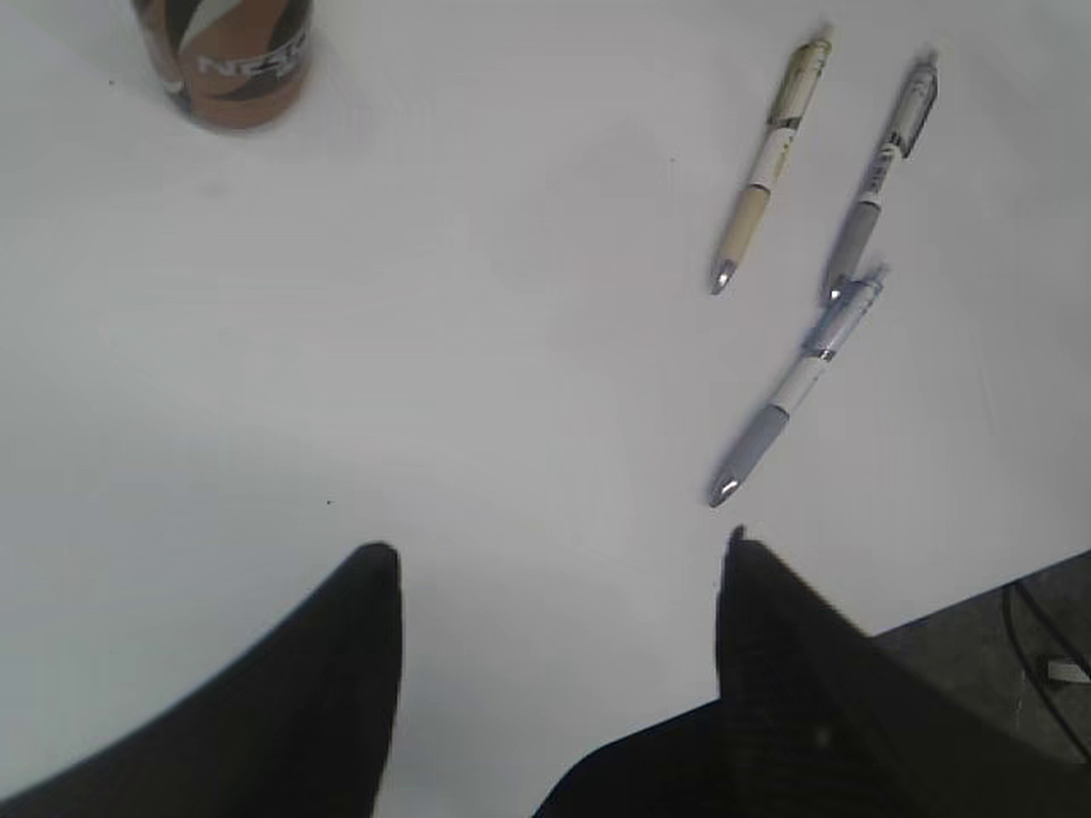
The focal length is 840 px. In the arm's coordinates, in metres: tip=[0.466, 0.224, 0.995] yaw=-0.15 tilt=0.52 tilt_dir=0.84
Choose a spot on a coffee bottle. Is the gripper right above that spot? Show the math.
Coffee bottle: at (229, 62)
Spot straight below the gripper: (380, 491)
Error right in the picture ≈ -0.058 m
Error up in the picture ≈ 0.143 m
Picture right, in the arm's axes = (cos(yaw), sin(yaw)) = (cos(-0.15), sin(-0.15)) = (0.989, -0.149)
Picture up, in the arm's axes = (-sin(yaw), cos(yaw)) = (0.149, 0.989)
Move = error right × picture right + error up × picture up = -0.058 × (0.989, -0.149) + 0.143 × (0.149, 0.989) = (-0.036, 0.150) m
New position = tip + move = (0.466, 0.224) + (-0.036, 0.150) = (0.430, 0.374) m
Length of the move = √((-0.036)² + 0.150²) = 0.154 m
Lined up (within 0.02 m)? 0.154 ≥ 0.02, so no
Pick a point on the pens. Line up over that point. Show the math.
Pens: at (798, 385)
Spot straight below the gripper: (380, 491)
Error right in the picture ≈ 0.196 m
Error up in the picture ≈ 0.048 m
Picture right, in the arm's axes = (cos(yaw), sin(yaw)) = (cos(-0.15), sin(-0.15)) = (0.989, -0.149)
Picture up, in the arm's axes = (-sin(yaw), cos(yaw)) = (0.149, 0.989)
Move = error right × picture right + error up × picture up = 0.196 × (0.989, -0.149) + 0.048 × (0.149, 0.989) = (0.201, 0.018) m
New position = tip + move = (0.466, 0.224) + (0.201, 0.018) = (0.667, 0.242) m
Length of the move = √(0.201² + 0.018²) = 0.202 m
Lined up before moving (within 0.02 m)? 0.202 ≥ 0.02, so no
